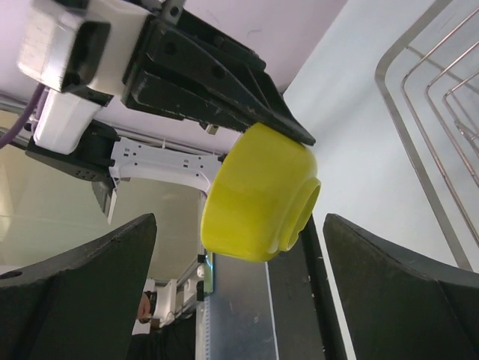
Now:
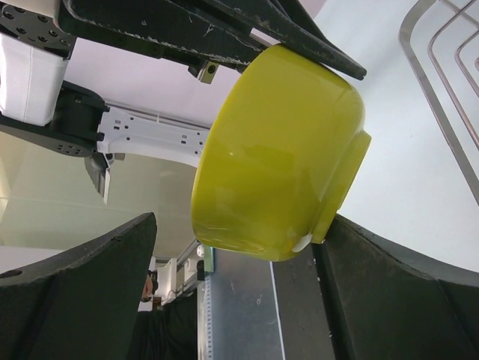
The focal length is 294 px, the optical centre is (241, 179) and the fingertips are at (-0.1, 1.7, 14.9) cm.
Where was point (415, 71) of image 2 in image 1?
[387, 106]
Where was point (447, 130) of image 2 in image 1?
[414, 157]
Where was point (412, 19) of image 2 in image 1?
[385, 63]
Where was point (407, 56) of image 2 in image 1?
[382, 94]
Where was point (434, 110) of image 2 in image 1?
[403, 140]
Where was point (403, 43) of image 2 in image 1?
[379, 82]
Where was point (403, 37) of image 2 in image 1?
[379, 77]
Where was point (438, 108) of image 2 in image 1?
[406, 138]
